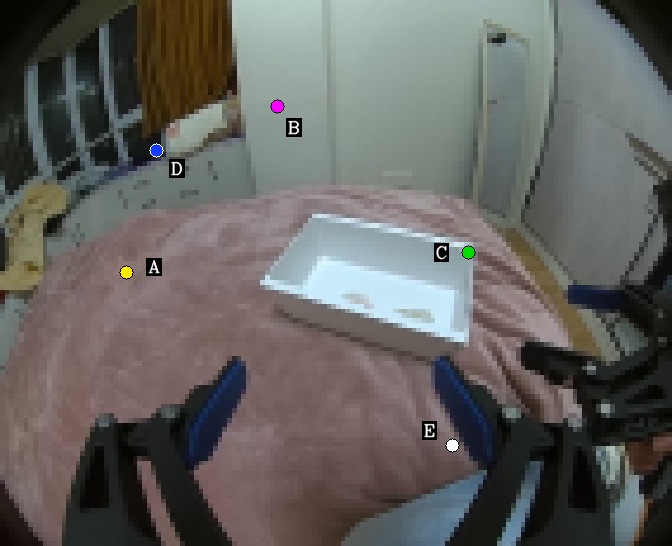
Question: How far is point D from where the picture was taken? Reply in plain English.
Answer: That's 122.3 centimetres.

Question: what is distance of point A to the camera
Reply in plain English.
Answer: Maybe 47.8 centimetres.

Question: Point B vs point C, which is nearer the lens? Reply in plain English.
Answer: Point C, it seems.

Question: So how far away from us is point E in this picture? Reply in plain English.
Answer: Around 26.4 centimetres.

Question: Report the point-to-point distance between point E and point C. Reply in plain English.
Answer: 28.7 centimetres or so.

